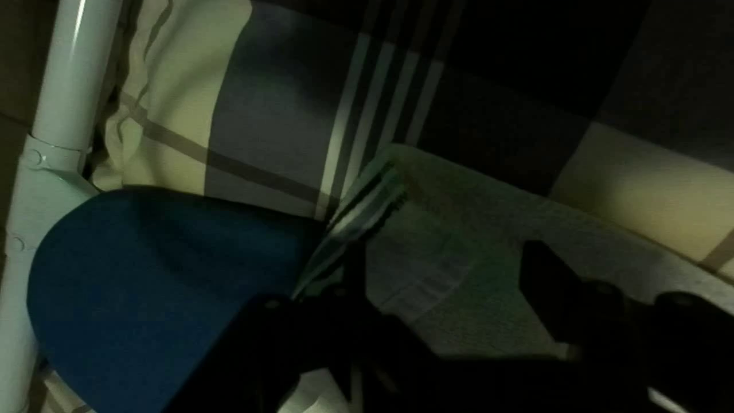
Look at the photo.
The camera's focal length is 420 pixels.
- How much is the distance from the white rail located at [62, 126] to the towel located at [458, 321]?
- It comes to 0.252 metres.
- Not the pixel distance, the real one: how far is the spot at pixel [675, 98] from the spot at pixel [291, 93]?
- Approximately 0.148 metres.
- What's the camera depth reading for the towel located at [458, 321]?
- Depth: 0.171 metres.
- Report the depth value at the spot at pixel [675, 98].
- Maybe 0.153 metres.
